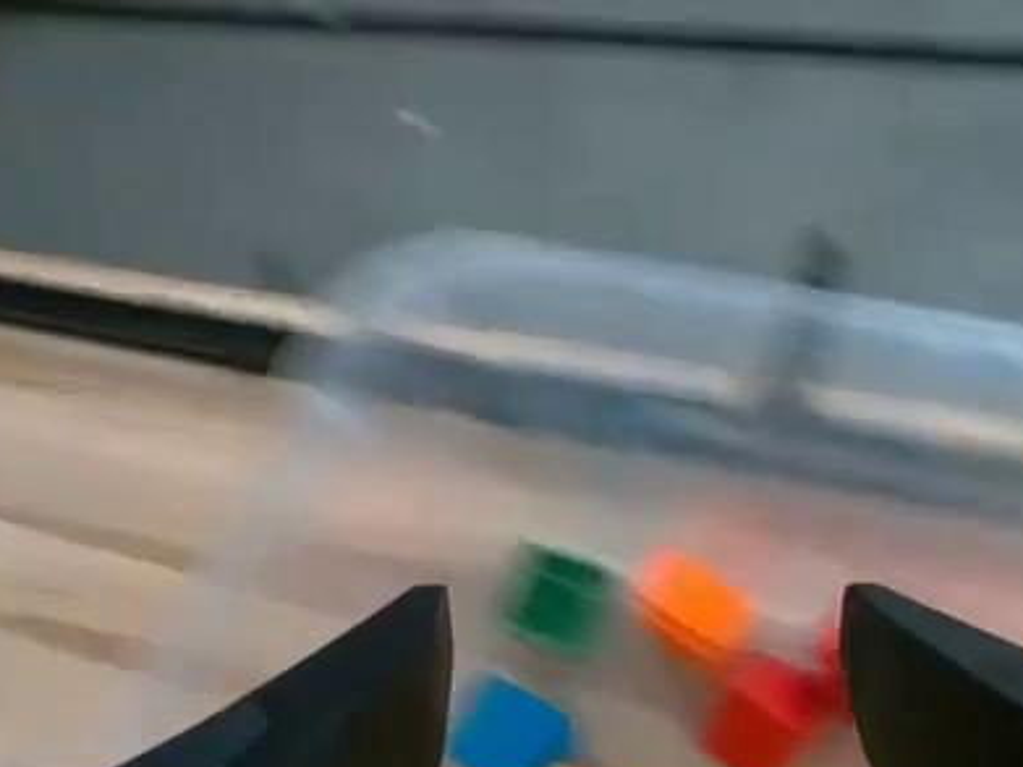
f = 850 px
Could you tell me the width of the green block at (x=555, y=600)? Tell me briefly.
Measured across, the green block at (x=555, y=600) comes to 3.3cm.

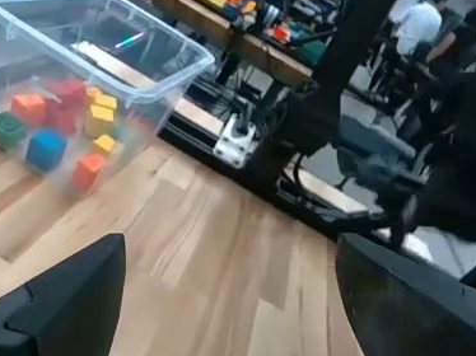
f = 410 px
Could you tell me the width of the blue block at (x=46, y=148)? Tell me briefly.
Measured across, the blue block at (x=46, y=148) comes to 3.7cm.

